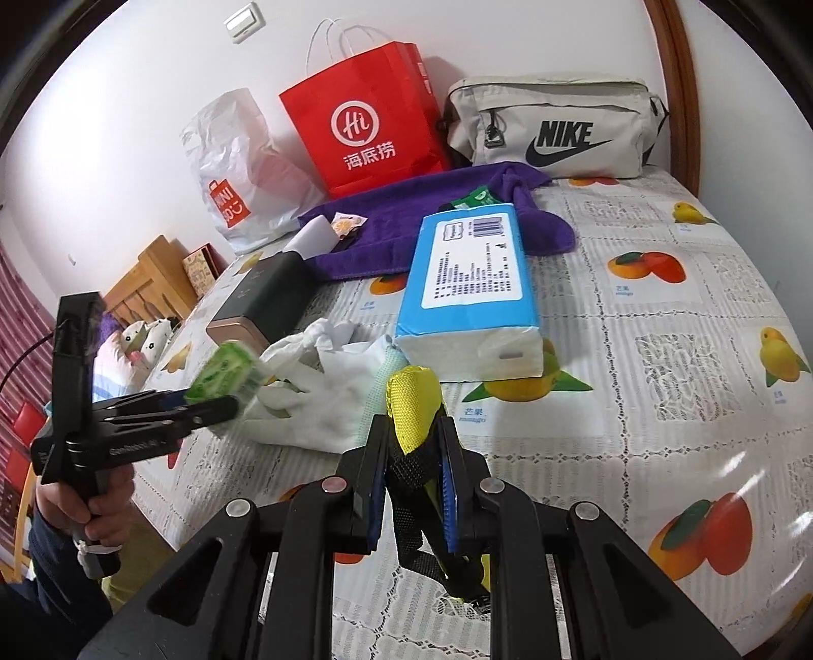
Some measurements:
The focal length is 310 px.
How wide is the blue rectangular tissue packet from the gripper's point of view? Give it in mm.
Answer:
It measures about 85 millimetres.
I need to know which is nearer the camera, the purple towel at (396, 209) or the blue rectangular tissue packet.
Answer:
the blue rectangular tissue packet
